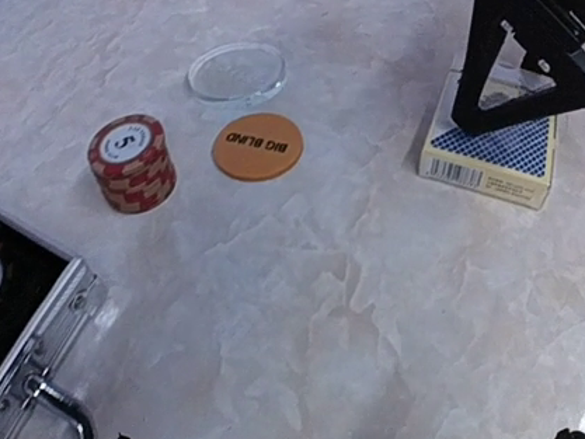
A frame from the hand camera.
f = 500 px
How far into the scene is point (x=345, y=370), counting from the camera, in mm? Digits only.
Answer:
189
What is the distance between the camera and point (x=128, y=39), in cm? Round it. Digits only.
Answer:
35
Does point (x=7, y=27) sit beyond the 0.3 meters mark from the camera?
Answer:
Yes
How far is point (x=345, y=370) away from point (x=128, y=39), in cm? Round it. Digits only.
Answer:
29
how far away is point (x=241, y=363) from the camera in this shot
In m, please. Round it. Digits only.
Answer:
0.19
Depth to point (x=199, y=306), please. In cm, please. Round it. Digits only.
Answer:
21
